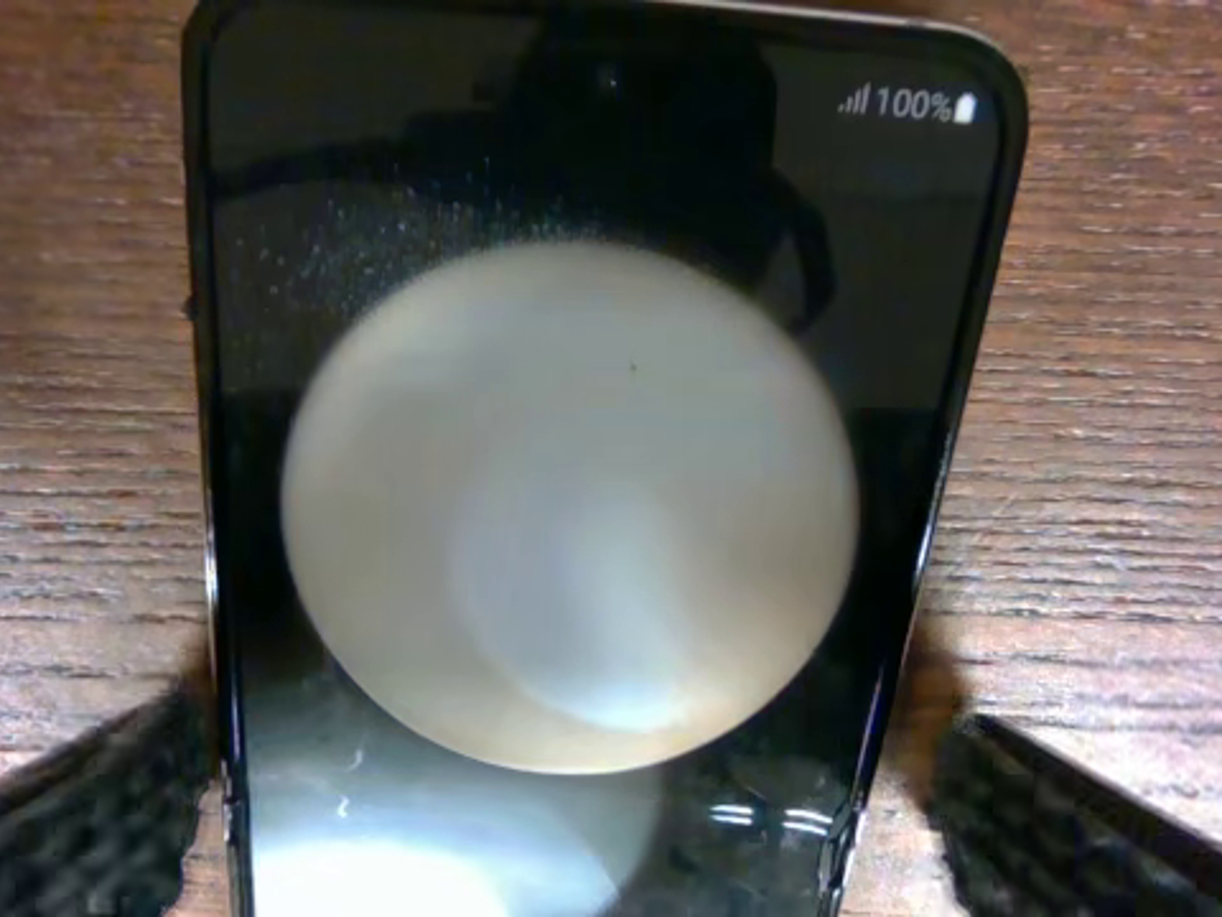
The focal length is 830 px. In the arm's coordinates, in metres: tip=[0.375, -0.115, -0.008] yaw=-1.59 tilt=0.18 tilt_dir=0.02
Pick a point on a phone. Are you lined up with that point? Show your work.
Phone: at (780, 143)
Spot straight below the gripper: (578, 753)
Error right in the picture: about 0.018 m
Error up in the picture: about 0.066 m
Picture right, in the arm's axes = (cos(yaw), sin(yaw)) = (cos(-1.59), sin(-1.59)) = (-0.019, -1.000)
Picture up, in the arm's axes = (-sin(yaw), cos(yaw)) = (1.000, -0.019)
Move = error right * picture right + error up * picture up = 0.018 * (-0.019, -1.000) + 0.066 * (1.000, -0.019) = (0.066, -0.019) m
New position = tip + move = (0.375, -0.115) + (0.066, -0.019) = (0.441, -0.134) m
Length of the move = sqrt(0.066^2 + (-0.019)^2) = 0.069 m
Lined up (within 0.02 m)? 0.069 >= 0.02, so no
